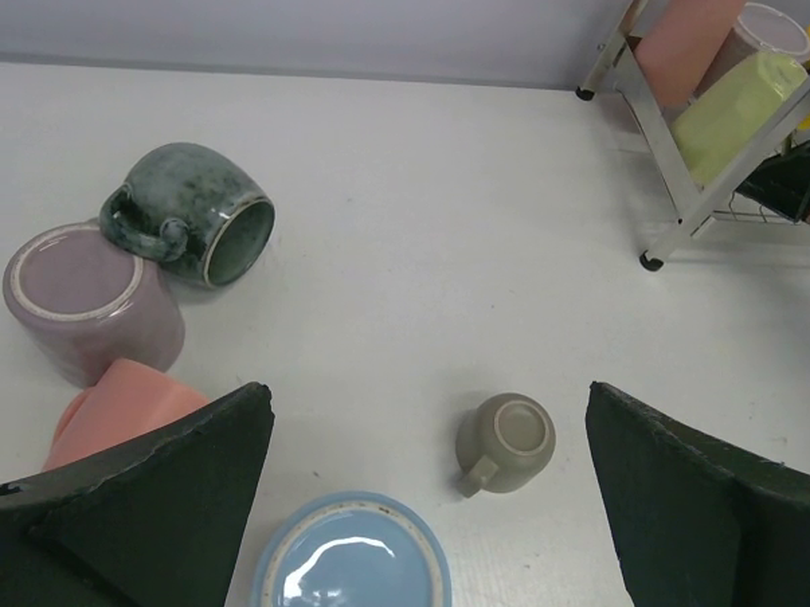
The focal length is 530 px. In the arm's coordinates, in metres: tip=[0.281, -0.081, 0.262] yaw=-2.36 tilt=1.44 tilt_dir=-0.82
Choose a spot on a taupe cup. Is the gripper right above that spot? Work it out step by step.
Taupe cup: pixel (505, 439)
Spot straight below the gripper: (366, 513)
Offset right in the image ≈ 0.092 m
Offset up in the image ≈ 0.060 m
Image right, in the arm's axes = (cos(yaw), sin(yaw)) = (cos(-2.36), sin(-2.36)) = (-0.710, -0.704)
Image up, in the arm's axes = (-sin(yaw), cos(yaw)) = (0.704, -0.710)
Move = offset right × image right + offset up × image up = 0.092 × (-0.710, -0.704) + 0.060 × (0.704, -0.710) = (-0.023, -0.107) m
Goal = tip + move = (0.281, -0.081) + (-0.023, -0.107) = (0.258, -0.188) m
Length of the move = √((-0.023)² + (-0.107)²) = 0.109 m
Lined up (within 0.02 m)? 0.109 ≥ 0.02, so no
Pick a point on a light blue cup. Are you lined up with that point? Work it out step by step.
Light blue cup: pixel (353, 570)
Spot straight below the gripper: (366, 513)
Offset right in the image ≈ -0.004 m
Offset up in the image ≈ -0.028 m
Image right, in the arm's axes = (cos(yaw), sin(yaw)) = (cos(-2.36), sin(-2.36)) = (-0.710, -0.704)
Image up, in the arm's axes = (-sin(yaw), cos(yaw)) = (0.704, -0.710)
Move = offset right × image right + offset up × image up = -0.004 × (-0.710, -0.704) + (-0.028) × (0.704, -0.710) = (-0.017, 0.023) m
Goal = tip + move = (0.281, -0.081) + (-0.017, 0.023) = (0.264, -0.058) m
Length of the move = √((-0.017)² + 0.023²) = 0.029 m
Lined up (within 0.02 m)? 0.029 ≥ 0.02, so no
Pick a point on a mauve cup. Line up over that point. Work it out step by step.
Mauve cup: pixel (97, 305)
Spot straight below the gripper: (366, 513)
Offset right in the image ≈ -0.167 m
Offset up in the image ≈ 0.105 m
Image right, in the arm's axes = (cos(yaw), sin(yaw)) = (cos(-2.36), sin(-2.36)) = (-0.710, -0.704)
Image up, in the arm's axes = (-sin(yaw), cos(yaw)) = (0.704, -0.710)
Move = offset right × image right + offset up × image up = -0.167 × (-0.710, -0.704) + 0.105 × (0.704, -0.710) = (0.192, 0.043) m
Goal = tip + move = (0.281, -0.081) + (0.192, 0.043) = (0.473, -0.038) m
Length of the move = √(0.192² + 0.043²) = 0.197 m
Lined up before moving (within 0.02 m)? 0.197 ≥ 0.02, so no
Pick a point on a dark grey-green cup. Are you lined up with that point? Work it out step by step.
Dark grey-green cup: pixel (190, 211)
Spot straight below the gripper: (366, 513)
Offset right in the image ≈ -0.133 m
Offset up in the image ≈ 0.183 m
Image right, in the arm's axes = (cos(yaw), sin(yaw)) = (cos(-2.36), sin(-2.36)) = (-0.710, -0.704)
Image up, in the arm's axes = (-sin(yaw), cos(yaw)) = (0.704, -0.710)
Move = offset right × image right + offset up × image up = -0.133 × (-0.710, -0.704) + 0.183 × (0.704, -0.710) = (0.223, -0.036) m
Goal = tip + move = (0.281, -0.081) + (0.223, -0.036) = (0.504, -0.117) m
Length of the move = √(0.223² + (-0.036)²) = 0.226 m
Lined up (within 0.02 m)? 0.226 ≥ 0.02, so no
